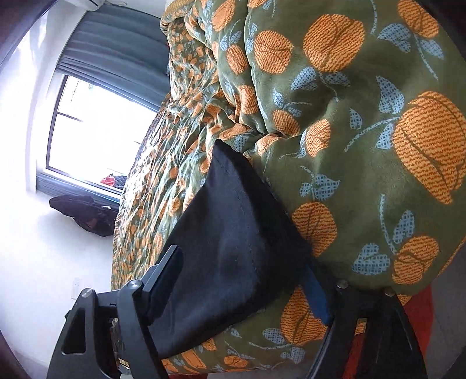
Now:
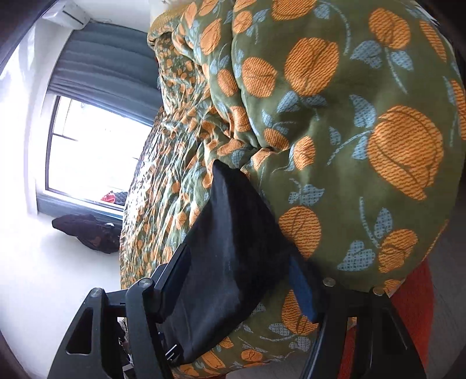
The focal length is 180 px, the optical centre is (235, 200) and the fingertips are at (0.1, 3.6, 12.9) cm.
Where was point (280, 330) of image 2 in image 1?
[274, 337]
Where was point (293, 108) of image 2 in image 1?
[310, 86]
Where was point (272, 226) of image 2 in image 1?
[280, 219]
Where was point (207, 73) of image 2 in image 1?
[217, 50]
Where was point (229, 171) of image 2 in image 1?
[231, 153]
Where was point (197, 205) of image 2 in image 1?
[192, 191]
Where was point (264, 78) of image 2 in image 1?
[278, 52]
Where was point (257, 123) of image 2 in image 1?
[266, 104]
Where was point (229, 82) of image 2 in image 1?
[238, 59]
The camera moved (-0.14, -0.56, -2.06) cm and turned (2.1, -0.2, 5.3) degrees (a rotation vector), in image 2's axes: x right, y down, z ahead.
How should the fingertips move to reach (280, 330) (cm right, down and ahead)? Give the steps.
In image 1: (274, 337)
Lens distortion: too large to triangulate
Estimated depth: about 10.9 cm
Right of the camera: about 3.5 cm
Down from the camera: about 10.1 cm
From the fingertips = (right, down, depth) - fingertips = (3.5, 10.1, 10.9) - (0.1, 3.6, 12.9) = (3.4, 6.5, -2.0) cm
If I closed now, would that point be between the fingertips? no
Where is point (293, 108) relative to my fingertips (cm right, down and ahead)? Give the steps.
In image 1: (310, 86)
Lens distortion: too large to triangulate
Estimated depth: about 11.0 cm
Right of the camera: about 4.1 cm
Down from the camera: about -6.4 cm
From the fingertips = (right, down, depth) - fingertips = (4.1, -6.4, 11.0) - (0.1, 3.6, 12.9) = (4.0, -10.0, -1.9) cm
If I closed now, would that point be between the fingertips? no
